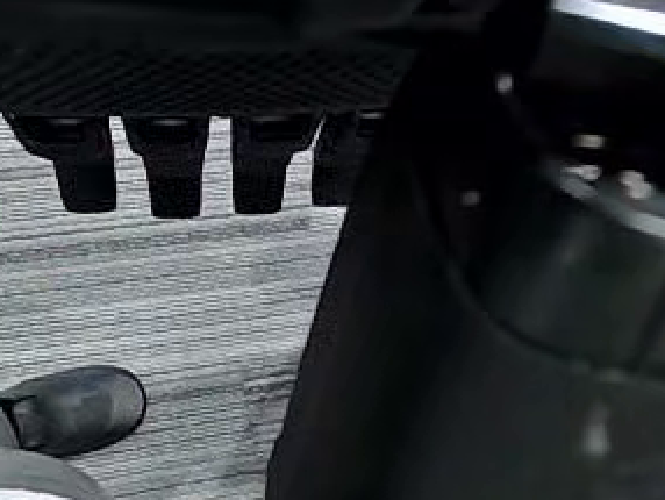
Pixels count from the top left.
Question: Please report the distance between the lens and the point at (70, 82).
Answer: About 7.5 cm

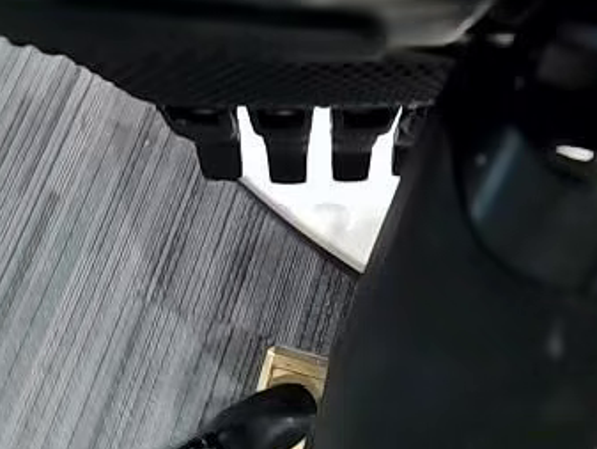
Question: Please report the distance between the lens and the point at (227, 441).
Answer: About 55.8 cm

